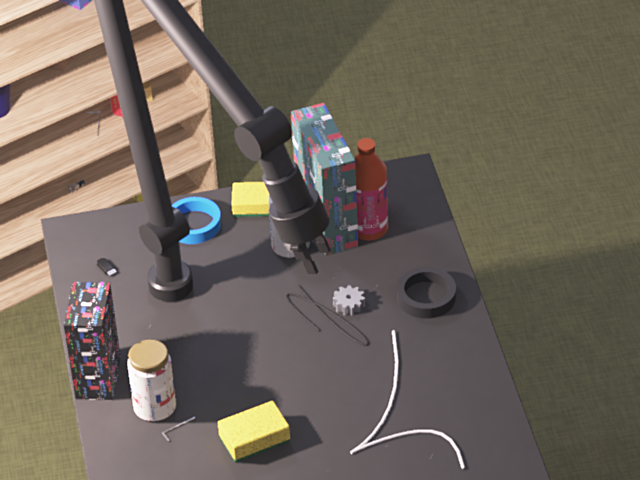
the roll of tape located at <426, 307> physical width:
0.3 ft
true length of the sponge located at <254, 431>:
0.3 ft
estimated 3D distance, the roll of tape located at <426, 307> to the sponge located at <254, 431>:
1.3 ft
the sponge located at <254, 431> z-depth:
12.3 ft
